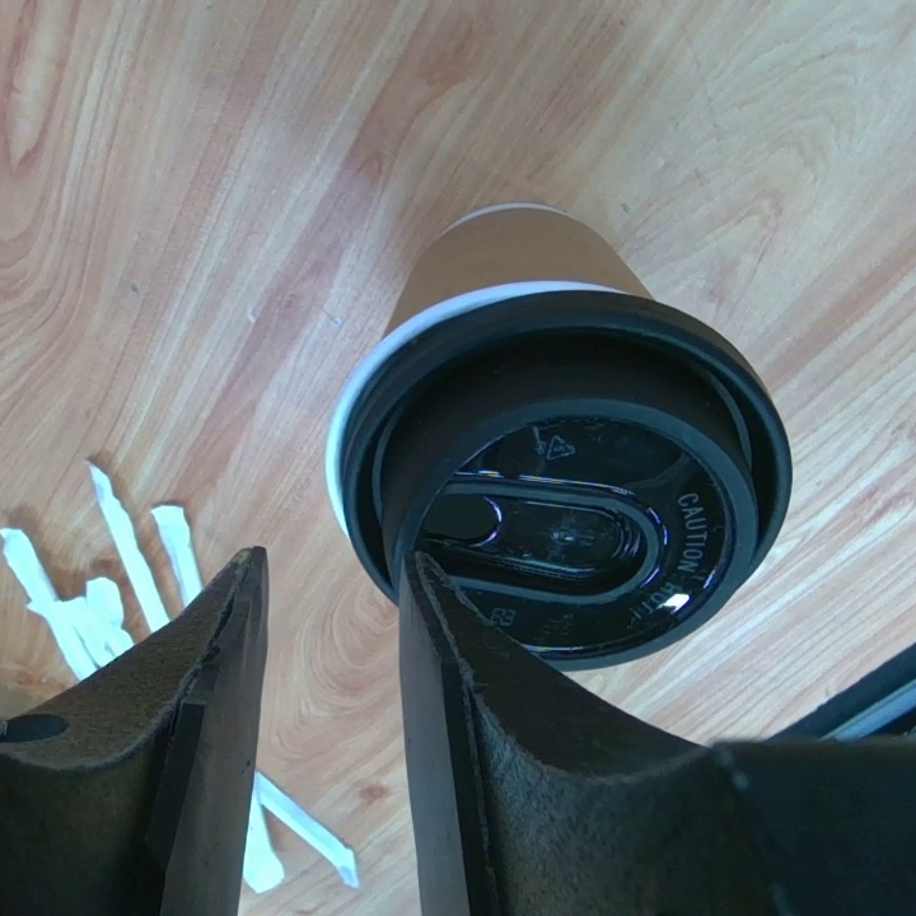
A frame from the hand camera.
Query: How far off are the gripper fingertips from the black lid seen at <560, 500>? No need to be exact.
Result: My estimate: 4 cm.
